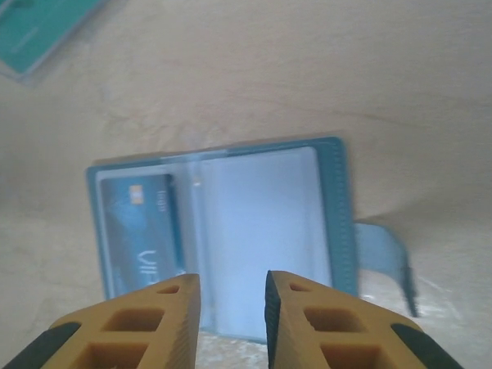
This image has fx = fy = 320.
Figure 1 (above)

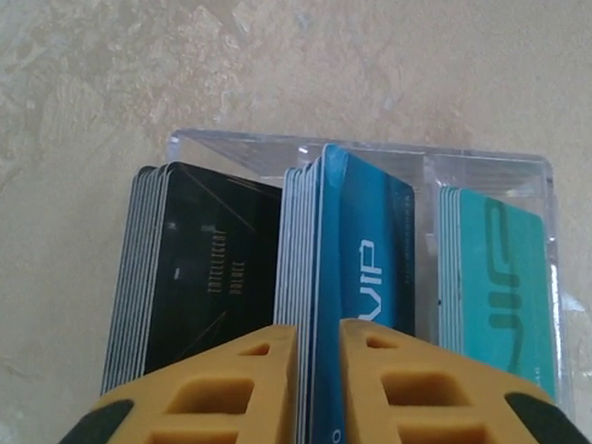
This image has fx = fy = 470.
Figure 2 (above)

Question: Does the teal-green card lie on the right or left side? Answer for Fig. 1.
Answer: left

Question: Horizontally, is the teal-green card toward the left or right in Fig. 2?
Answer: right

